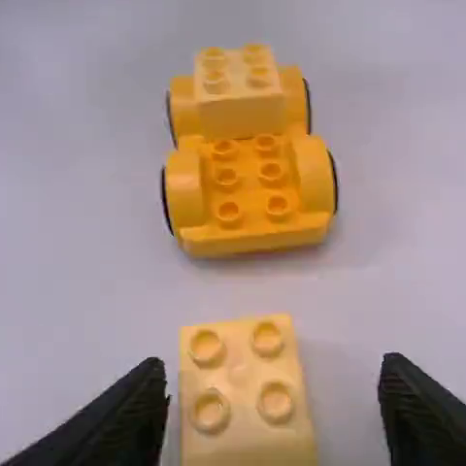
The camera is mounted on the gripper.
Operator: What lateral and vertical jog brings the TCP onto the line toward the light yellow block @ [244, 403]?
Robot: Approximately 0.7 cm left and 0.3 cm down.
